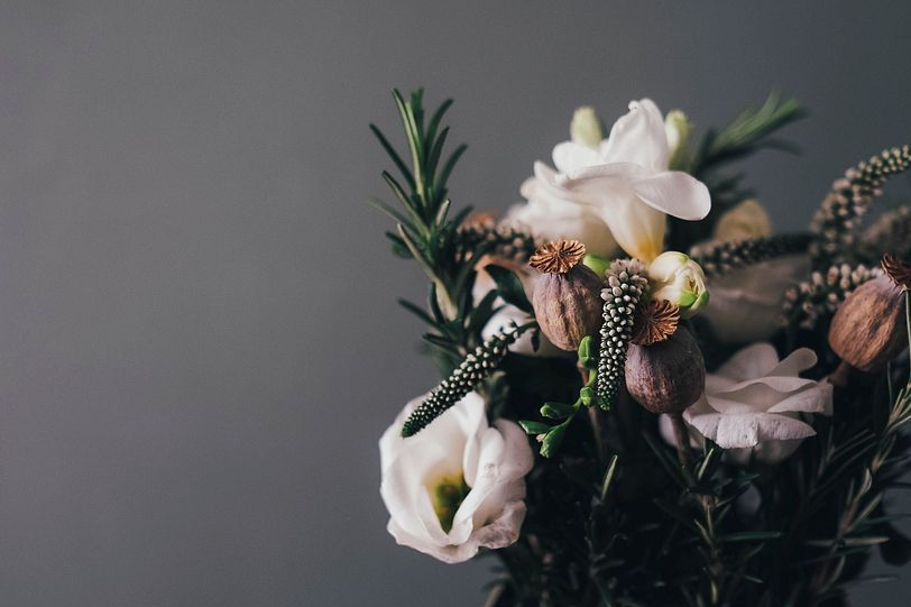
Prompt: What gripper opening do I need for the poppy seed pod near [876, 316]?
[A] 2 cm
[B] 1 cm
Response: [A] 2 cm

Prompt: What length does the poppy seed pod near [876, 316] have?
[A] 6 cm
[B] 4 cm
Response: [B] 4 cm

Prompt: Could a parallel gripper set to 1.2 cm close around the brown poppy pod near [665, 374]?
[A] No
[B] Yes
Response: [A] No

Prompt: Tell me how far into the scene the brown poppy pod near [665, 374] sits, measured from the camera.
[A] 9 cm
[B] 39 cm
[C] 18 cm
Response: [B] 39 cm

